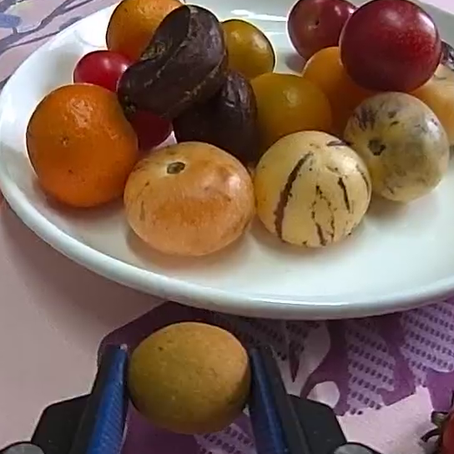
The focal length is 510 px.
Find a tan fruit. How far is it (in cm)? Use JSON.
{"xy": [189, 377], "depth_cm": 10.9}
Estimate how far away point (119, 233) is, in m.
0.18
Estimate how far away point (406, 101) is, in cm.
16.7
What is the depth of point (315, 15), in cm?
23.8
